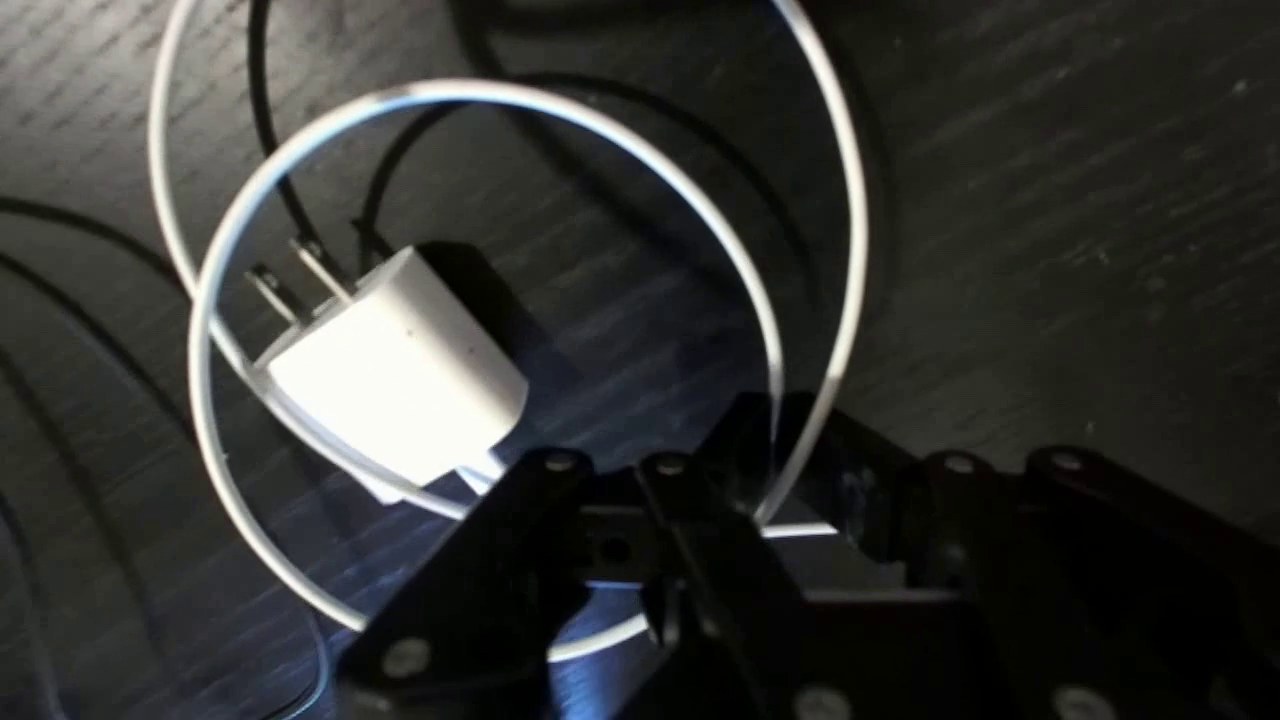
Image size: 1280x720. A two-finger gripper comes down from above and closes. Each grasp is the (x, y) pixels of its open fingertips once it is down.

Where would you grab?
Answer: [[522, 156], [535, 22]]

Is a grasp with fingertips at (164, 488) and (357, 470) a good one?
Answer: Yes

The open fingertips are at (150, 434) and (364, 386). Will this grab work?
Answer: No

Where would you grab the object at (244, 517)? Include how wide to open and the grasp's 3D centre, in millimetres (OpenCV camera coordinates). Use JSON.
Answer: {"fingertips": [[219, 503], [315, 477]], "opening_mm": 28, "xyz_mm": [-100, 34, 194]}

